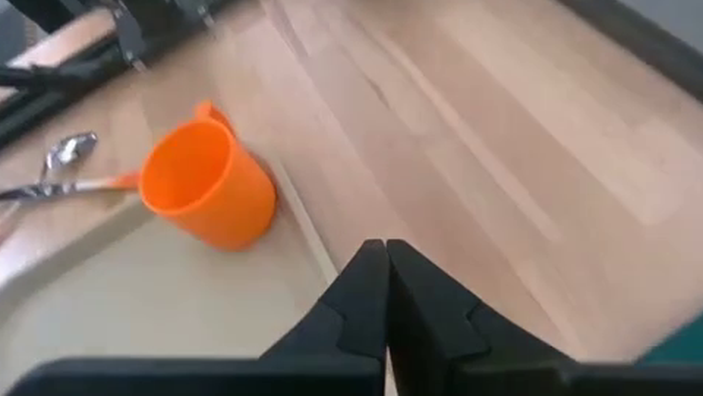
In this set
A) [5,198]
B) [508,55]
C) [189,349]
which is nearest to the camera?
[189,349]

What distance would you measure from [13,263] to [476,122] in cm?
51.1

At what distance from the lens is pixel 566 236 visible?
1.158 feet

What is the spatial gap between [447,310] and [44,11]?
89.88 inches

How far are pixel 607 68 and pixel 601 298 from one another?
20.3cm

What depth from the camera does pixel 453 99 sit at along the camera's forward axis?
44.1 centimetres

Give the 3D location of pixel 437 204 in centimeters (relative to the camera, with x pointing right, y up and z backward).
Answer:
(7.1, -0.5, -39.6)

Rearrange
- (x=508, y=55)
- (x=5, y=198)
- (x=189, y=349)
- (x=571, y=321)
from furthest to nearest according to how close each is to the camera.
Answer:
(x=5, y=198), (x=508, y=55), (x=189, y=349), (x=571, y=321)

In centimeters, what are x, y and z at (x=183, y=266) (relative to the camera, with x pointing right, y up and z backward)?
(-15.6, -6.3, -43.9)

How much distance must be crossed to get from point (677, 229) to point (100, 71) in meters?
0.645

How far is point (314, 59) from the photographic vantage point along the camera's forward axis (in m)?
0.520

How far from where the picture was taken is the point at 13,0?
1753 mm

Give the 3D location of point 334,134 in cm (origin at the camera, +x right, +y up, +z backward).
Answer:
(-1.7, 6.2, -46.2)

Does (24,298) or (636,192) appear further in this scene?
(24,298)

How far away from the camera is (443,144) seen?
1.382 ft

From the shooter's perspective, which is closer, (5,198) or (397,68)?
(397,68)

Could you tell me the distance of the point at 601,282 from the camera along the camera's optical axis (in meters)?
0.332

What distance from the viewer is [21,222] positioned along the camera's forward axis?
1.766 ft

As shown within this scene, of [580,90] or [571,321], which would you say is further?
[580,90]

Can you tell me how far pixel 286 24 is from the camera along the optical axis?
0.564 m

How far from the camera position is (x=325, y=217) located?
16.53 inches

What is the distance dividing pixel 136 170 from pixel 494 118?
38.1cm

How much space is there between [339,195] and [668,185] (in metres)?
0.254
